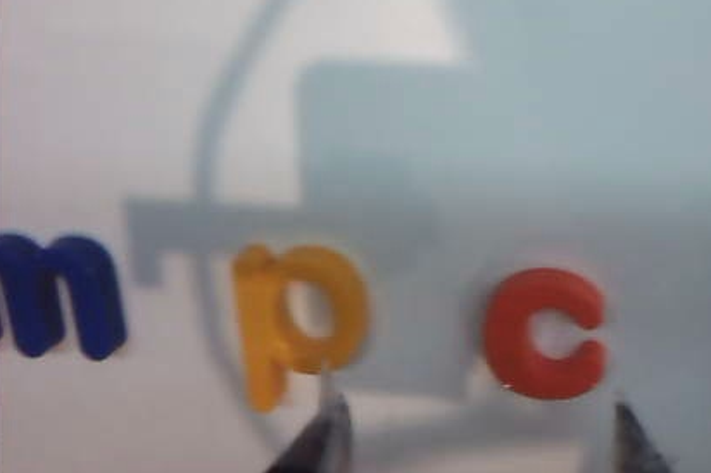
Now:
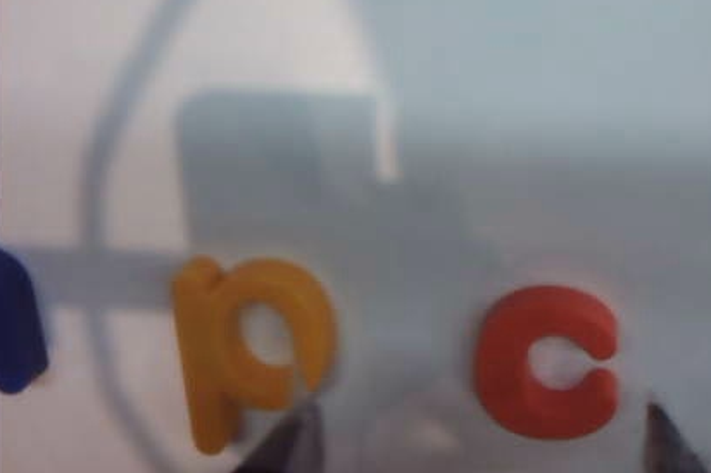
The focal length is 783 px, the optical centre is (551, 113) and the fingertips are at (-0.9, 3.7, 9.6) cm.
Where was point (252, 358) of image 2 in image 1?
[298, 330]
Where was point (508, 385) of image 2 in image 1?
[511, 353]
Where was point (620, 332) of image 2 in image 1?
[606, 305]
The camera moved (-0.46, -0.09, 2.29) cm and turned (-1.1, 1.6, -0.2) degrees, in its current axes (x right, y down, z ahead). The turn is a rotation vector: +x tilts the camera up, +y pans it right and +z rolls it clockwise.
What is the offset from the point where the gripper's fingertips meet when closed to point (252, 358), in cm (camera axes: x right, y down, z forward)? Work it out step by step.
In image 1: (298, 330)
Lens distortion: small
Corrected for the turn = (298, 330) rotated by (1.1, -1.6, 0.2) degrees = (274, 315)
Disparity in y = 315 − 358 = -43 px
Pixels from centre = 315 − 113 = 202 px
Depth = (focal length × move down − pixels from centre × move ahead) ÷ disparity = (783 × (-0.09) − 202 × 2.29) ÷ (-43) = (-70.47 − 462.58) ÷ (-43) = -533.05 ÷ (-43) = 12.4 cm
Right of the camera = (x − centre x) × depth ÷ focal length = (252 − 551) × 12.4 ÷ 783 = -4.7 cm
Down from the camera = (y − centre y) × depth ÷ focal length = (358 − 113) × 12.4 ÷ 783 = 3.9 cm
From the fingertips = (right, down, depth) − fingertips = (-4.7, 3.9, 12.4) − (-0.9, 3.7, 9.6) = (-3.8, 0.2, 2.8) cm
Is that point where the fingertips would close? no
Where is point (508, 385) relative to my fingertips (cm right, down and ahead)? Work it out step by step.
In image 1: (511, 353)
Lens distortion: small
Corrected for the turn = (511, 353) rotated by (1.1, -1.6, 0.2) degrees = (489, 337)
Disparity in y = 337 − 385 = -48 px
Pixels from centre = 337 − 113 = 224 px
Depth = (focal length × move down − pixels from centre × move ahead) ÷ disparity = (783 × (-0.09) − 224 × 2.29) ÷ (-48) = (-70.47 − 512.96) ÷ (-48) = -583.43 ÷ (-48) = 12.2 cm
Right of the camera = (x − centre x) × depth ÷ focal length = (508 − 551) × 12.2 ÷ 783 = -0.7 cm
Down from the camera = (y − centre y) × depth ÷ focal length = (385 − 113) × 12.2 ÷ 783 = 4.2 cm
From the fingertips = (right, down, depth) − fingertips = (-0.7, 4.2, 12.2) − (-0.9, 3.7, 9.6) = (0.2, 0.5, 2.6) cm
Is that point where the fingertips would close? no
